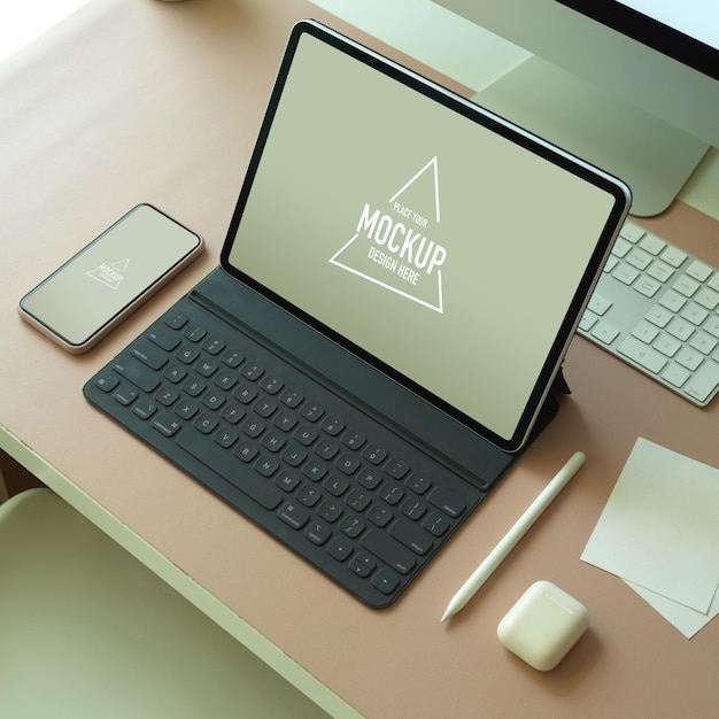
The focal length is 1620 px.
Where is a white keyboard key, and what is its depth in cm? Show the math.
Pixel: (642, 354)
Edges: (620, 342), (663, 366)
Size in the image = sqrt((663 - 620)^2 + (366 - 342)^2) = 49 px
Real size ≈ 3.5 cm
Distance from the camera = focal length * real size / size in the image = 1620 * 3.5 / 49 = 115.7 cm
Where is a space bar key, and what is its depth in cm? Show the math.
Pixel: (230, 469)
Edges: (178, 434), (279, 504)
Size in the image = sqrt((279 - 178)^2 + (504 - 434)^2) = 123 px
Real size ≈ 8.3 cm
Distance from the camera = focal length * real size / size in the image = 1620 * 8.3 / 123 = 109.3 cm
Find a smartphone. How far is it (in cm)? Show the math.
Pixel: (110, 278)
Edges: (37, 329), (182, 225)
Size in the image = sqrt((182 - 37)^2 + (329 - 225)^2) = 178 px
Real size ≈ 12.9 cm
Distance from the camera = focal length * real size / size in the image = 1620 * 12.9 / 178 = 117.4 cm
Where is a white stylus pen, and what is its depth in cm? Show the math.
Pixel: (513, 535)
Edges: (441, 620), (582, 453)
Size in the image = sqrt((582 - 441)^2 + (620 - 453)^2) = 219 px
Real size ≈ 14.6 cm
Distance from the camera = focal length * real size / size in the image = 1620 * 14.6 / 219 = 108.0 cm
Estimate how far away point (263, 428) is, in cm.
111.2
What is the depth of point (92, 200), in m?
1.227
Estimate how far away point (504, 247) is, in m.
1.062
